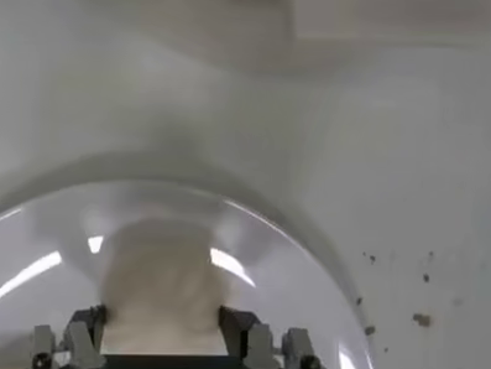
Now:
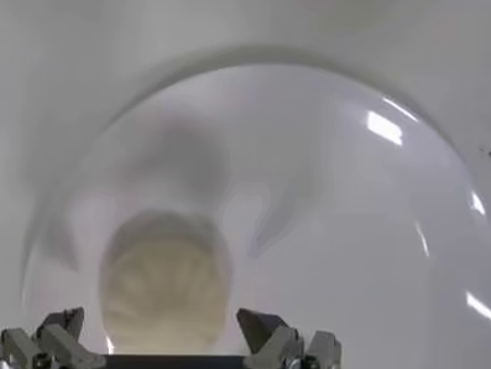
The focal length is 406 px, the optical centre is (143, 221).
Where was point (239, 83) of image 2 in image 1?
[97, 199]
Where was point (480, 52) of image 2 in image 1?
[360, 156]
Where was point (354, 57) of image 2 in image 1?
[233, 160]
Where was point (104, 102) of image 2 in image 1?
out of view
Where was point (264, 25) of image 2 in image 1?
[137, 126]
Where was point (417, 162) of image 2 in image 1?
[290, 278]
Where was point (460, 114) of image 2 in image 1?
[342, 218]
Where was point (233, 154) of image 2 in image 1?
[96, 269]
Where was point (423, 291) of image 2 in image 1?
out of view
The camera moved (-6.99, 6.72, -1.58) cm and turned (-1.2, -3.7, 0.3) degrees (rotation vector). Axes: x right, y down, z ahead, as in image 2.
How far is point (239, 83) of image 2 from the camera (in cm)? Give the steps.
In image 1: (97, 199)
Lens distortion: small
Corrected for the turn = (97, 199) rotated by (1.2, 3.7, -0.3) degrees = (123, 191)
Parallax in x = 123 - 239 = -116 px
Pixels from centre = 123 - 143 = -20 px
Depth = (focal length * move right - pixels from centre * move ahead) / parallax = (406 * (-6.99) - (-20) * (-1.58)) / (-116) = (-2837.94 - 31.6) / (-116) = -2869.54 / (-116) = 24.7 cm
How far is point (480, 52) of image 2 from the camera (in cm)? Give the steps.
In image 1: (360, 156)
Lens distortion: small
Corrected for the turn = (360, 156) rotated by (1.2, 3.7, -0.3) degrees = (395, 143)
Parallax in y = 143 - 52 = 91 px
Pixels from centre = 143 - 221 = -78 px
Depth = (focal length * move down - pixels from centre * move ahead) / parallax = (406 * 6.72 - (-78) * (-1.58)) / 91 = (2728.32 - 123.24) / 91 = 2605.08 / 91 = 28.6 cm
